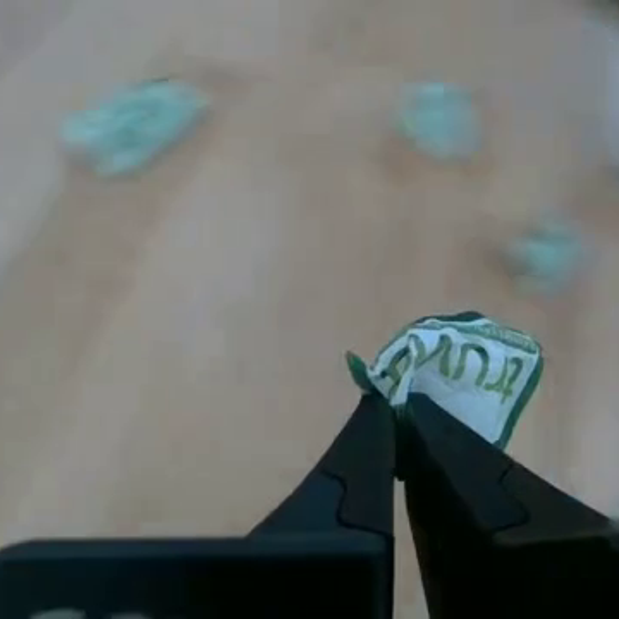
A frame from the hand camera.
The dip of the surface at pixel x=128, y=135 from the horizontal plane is 7°.
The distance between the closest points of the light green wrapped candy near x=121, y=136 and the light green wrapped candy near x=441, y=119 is 10.5 cm.
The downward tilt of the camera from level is 60°.
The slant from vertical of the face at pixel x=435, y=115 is 88°.
